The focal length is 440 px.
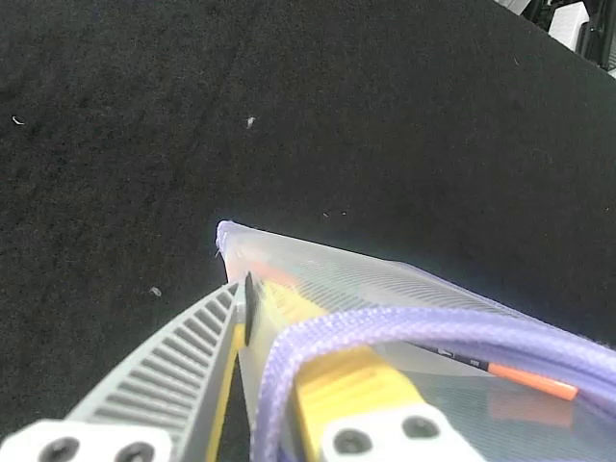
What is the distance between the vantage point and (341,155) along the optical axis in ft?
0.928

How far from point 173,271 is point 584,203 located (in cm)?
29.6

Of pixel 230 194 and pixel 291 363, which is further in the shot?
pixel 230 194

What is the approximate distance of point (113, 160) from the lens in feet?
0.833

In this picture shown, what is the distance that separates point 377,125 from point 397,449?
24.7 cm

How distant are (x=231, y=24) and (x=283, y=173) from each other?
9.8 centimetres

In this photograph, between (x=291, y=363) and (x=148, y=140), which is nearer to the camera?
(x=291, y=363)

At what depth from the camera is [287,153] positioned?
27.5 centimetres

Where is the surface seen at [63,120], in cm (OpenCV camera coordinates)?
(-13.3, -5.9, 25.1)

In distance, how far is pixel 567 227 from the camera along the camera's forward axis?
321 millimetres

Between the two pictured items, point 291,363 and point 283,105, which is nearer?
point 291,363

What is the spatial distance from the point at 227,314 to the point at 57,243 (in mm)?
177

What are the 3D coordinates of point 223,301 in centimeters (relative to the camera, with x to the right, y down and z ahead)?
(-2.0, 2.1, 12.1)

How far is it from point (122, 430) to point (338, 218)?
0.220m

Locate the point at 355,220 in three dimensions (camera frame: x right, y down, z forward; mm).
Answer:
(38, -3, 282)

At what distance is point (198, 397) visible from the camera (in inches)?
3.38

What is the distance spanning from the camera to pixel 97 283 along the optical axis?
0.249 metres

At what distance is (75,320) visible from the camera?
0.247 metres

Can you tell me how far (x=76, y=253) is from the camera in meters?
0.248

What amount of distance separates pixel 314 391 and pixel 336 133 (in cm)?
21.9

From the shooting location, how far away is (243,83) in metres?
0.272
